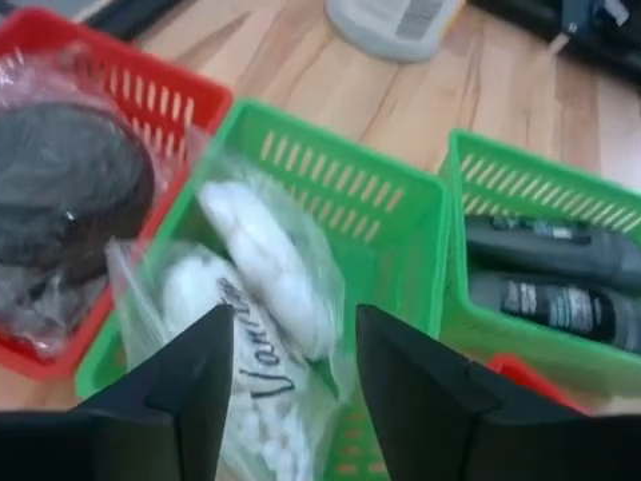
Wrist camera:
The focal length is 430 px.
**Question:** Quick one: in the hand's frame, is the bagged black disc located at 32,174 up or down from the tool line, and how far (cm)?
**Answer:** up: 2.3 centimetres

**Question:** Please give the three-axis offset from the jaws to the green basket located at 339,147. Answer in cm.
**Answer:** right: 2.8 centimetres; up: 2.8 centimetres; forward: 11.9 centimetres

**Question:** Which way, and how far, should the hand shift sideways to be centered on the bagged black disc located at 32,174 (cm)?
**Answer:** left: 10.2 centimetres

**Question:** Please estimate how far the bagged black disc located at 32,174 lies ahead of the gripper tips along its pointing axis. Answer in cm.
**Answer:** 7.4 centimetres

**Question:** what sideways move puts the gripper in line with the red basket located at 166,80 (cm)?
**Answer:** left: 5.9 centimetres

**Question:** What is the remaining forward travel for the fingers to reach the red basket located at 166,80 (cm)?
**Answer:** 13.5 centimetres

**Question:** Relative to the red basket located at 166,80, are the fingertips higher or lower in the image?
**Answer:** lower

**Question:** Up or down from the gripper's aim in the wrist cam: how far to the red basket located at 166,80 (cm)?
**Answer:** up: 5.9 centimetres

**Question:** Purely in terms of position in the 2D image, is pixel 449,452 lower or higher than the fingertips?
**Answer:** lower

